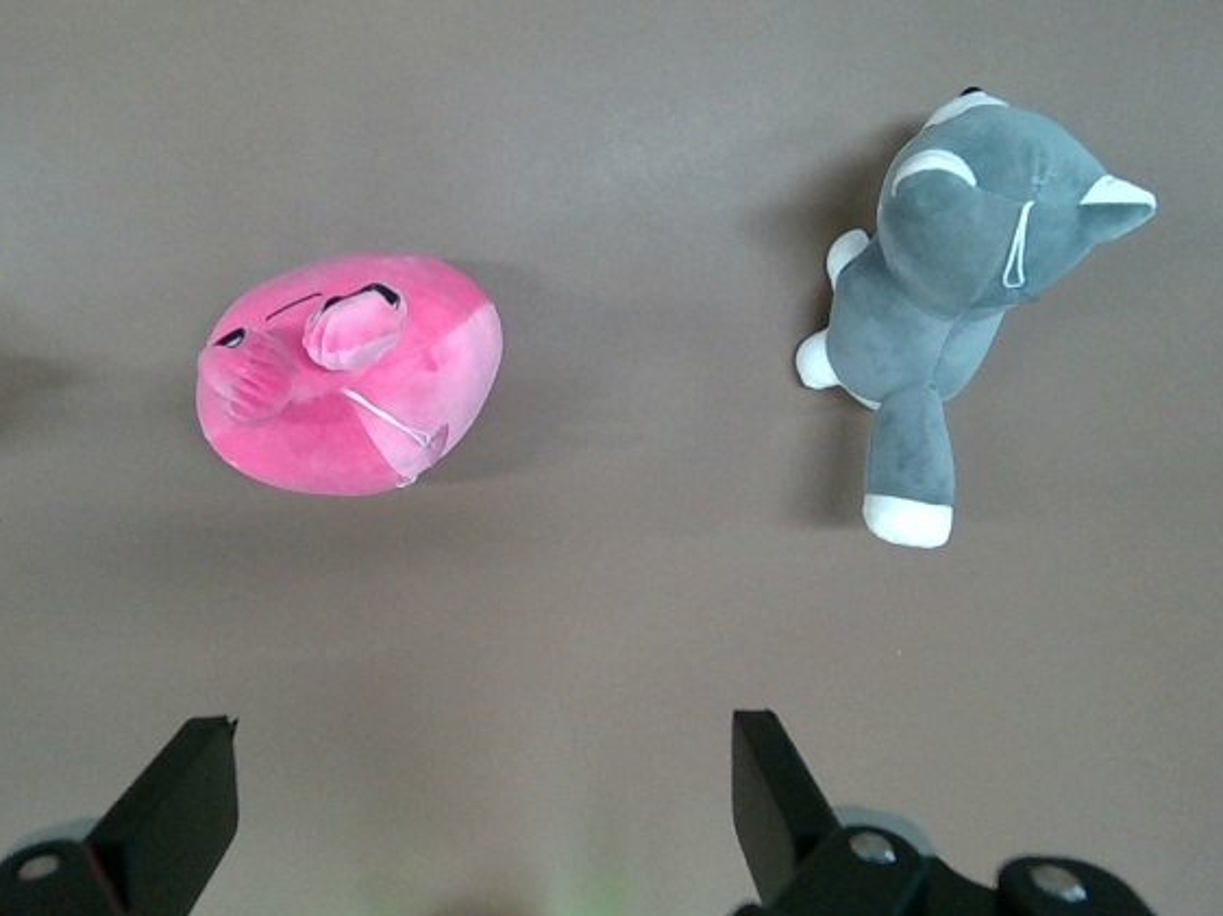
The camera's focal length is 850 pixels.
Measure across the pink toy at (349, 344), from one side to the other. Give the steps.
Actual size ~ 14.0 cm
Edges: (349, 257), (349, 494)
Apparent size = 494 - 257 = 237 px
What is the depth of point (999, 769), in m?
0.669
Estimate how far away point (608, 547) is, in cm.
62.6
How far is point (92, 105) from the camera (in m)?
0.559
